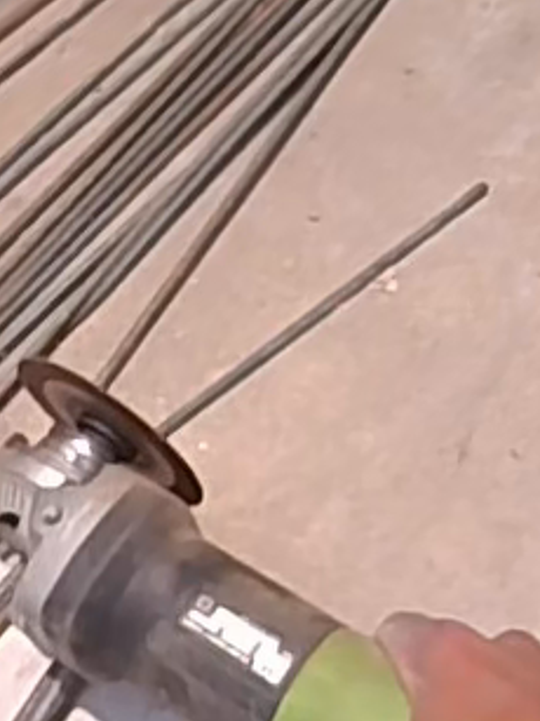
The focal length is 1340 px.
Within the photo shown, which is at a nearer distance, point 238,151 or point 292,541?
point 292,541

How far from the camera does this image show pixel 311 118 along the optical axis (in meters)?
0.887

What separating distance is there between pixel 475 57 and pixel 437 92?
0.147 ft

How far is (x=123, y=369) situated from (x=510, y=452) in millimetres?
227

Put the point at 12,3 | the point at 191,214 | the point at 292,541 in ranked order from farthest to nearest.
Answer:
1. the point at 12,3
2. the point at 191,214
3. the point at 292,541

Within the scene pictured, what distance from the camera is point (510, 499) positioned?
730 millimetres

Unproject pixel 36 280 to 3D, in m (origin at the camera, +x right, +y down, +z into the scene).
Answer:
(-0.143, -0.049, 0.822)

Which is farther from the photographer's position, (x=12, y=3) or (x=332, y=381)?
(x=12, y=3)

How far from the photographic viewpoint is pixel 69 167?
0.870 metres

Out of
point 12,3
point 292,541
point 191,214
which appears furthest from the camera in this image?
point 12,3

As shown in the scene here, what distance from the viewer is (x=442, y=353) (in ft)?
2.563

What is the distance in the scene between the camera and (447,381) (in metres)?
0.770

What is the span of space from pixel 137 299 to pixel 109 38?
0.751 ft

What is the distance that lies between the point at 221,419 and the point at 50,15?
14.34 inches

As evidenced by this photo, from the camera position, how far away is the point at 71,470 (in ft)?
1.792

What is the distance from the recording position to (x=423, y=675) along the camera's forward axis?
1.499ft

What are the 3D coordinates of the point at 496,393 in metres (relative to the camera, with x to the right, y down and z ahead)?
(0.129, 0.018, 0.765)

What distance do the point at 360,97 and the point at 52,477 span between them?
444 mm

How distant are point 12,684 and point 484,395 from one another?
1.034ft

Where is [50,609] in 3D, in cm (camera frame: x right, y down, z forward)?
(-8.1, 9.2, 50.7)

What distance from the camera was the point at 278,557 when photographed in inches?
28.28

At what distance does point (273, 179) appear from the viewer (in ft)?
2.820
